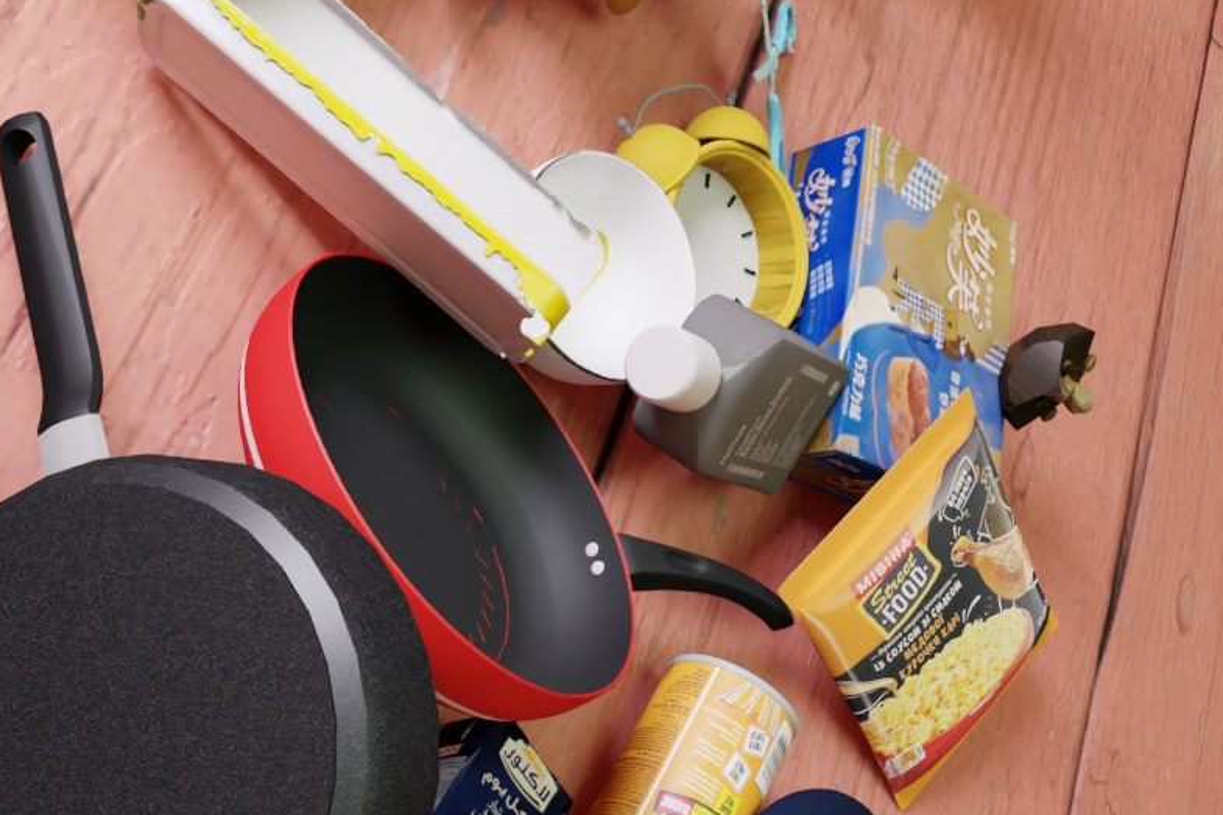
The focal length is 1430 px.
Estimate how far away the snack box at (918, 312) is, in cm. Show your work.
Edges: (854, 129), (856, 499)
Real span ≈ 22.6 cm
Span in the image = √((856 - 854)² + (499 - 129)²) = 370 px
Distance = focal length × real span / span in the image = 1430 × 22.6 / 370 = 87.3 cm
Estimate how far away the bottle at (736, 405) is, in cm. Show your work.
Edges: (637, 338), (809, 444)
Real span ≈ 10.1 cm
Span in the image = √((809 - 637)² + (444 - 338)²) = 202 px
Distance = focal length × real span / span in the image = 1430 × 10.1 / 202 = 71.5 cm
